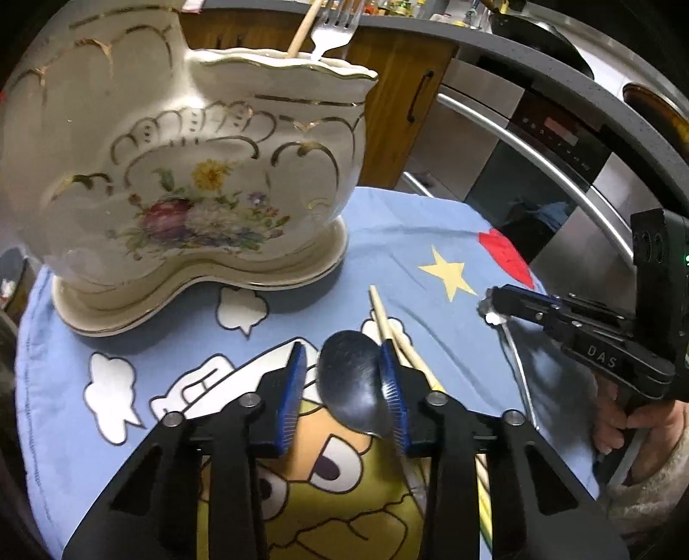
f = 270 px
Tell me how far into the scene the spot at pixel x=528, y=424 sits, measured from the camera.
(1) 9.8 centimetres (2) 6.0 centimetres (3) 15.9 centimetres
(2) 6.0 centimetres

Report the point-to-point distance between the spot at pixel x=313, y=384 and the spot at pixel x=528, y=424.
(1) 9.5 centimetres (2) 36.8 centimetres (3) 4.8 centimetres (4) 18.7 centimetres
(1) 9.5 centimetres

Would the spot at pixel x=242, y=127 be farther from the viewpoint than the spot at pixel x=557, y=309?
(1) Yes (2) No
(2) No

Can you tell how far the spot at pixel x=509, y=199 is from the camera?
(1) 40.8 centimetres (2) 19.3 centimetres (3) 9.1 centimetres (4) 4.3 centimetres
(1) 40.8 centimetres

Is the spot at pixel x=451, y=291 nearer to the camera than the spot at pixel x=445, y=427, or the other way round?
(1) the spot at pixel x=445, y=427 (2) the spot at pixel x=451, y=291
(1) the spot at pixel x=445, y=427

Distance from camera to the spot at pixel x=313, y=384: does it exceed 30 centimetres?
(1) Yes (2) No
(2) No

